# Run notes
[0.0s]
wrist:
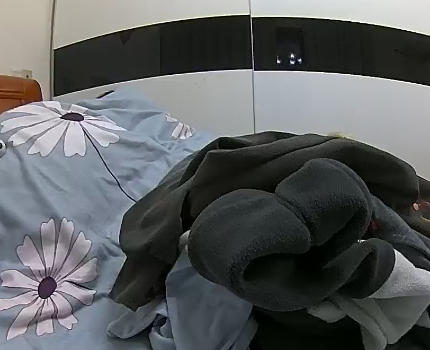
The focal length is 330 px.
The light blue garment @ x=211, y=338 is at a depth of 0.23 m.
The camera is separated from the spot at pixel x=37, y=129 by 0.42 m.
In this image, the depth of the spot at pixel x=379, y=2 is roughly 1.31 m.
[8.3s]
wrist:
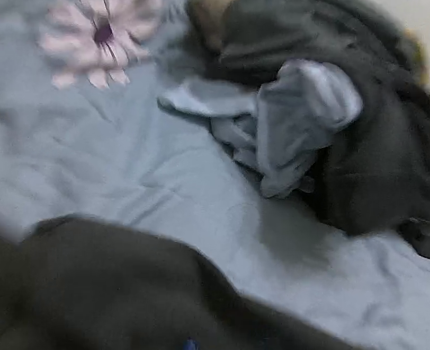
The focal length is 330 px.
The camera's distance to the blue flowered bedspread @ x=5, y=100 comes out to 0.21 m.
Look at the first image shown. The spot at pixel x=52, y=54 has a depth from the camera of 1.59 m.
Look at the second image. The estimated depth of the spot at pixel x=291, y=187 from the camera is 0.30 m.
